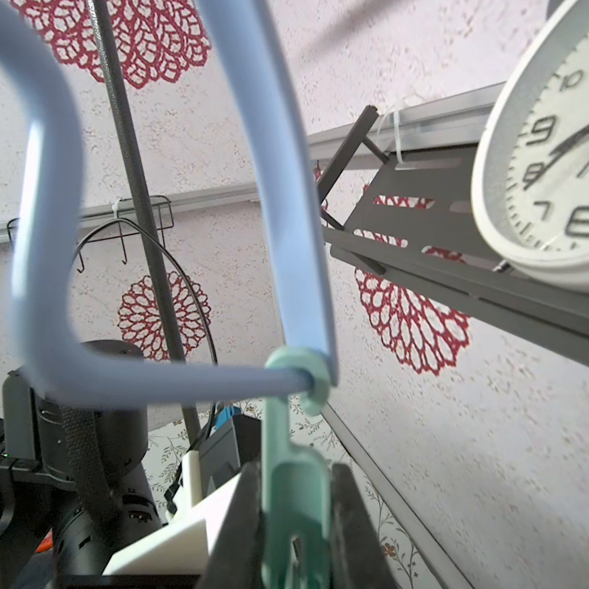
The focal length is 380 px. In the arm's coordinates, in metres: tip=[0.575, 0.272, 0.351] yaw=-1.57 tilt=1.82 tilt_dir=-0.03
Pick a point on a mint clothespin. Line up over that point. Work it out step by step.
Mint clothespin: pixel (295, 503)
Where the gripper would land: (297, 488)
Offset right in the picture ~ 0.001 m
Offset up in the picture ~ -0.017 m
Picture right, in the arm's axes = (cos(yaw), sin(yaw)) = (cos(-1.57), sin(-1.57)) = (0.001, -1.000)
Picture up, in the arm's axes = (-sin(yaw), cos(yaw)) = (1.000, 0.001)
Move = offset right * picture right + offset up * picture up = 0.001 * (0.001, -1.000) + (-0.017) * (1.000, 0.001) = (-0.017, -0.001) m
Target = tip + move = (0.575, 0.272) + (-0.017, -0.001) = (0.558, 0.271) m
Length of the move = sqrt((-0.017)**2 + (-0.001)**2) = 0.017 m
Lined up before the move (within 0.02 m)? 0.017 < 0.02, so yes
